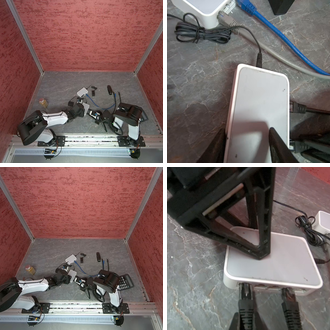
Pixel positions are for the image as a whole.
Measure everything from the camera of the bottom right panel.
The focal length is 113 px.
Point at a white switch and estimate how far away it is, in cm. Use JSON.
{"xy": [273, 264], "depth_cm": 11.8}
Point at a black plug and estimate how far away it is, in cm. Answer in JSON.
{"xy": [245, 295], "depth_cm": 10.3}
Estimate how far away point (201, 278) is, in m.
0.119
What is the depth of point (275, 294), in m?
0.123
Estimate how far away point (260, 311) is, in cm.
10.9
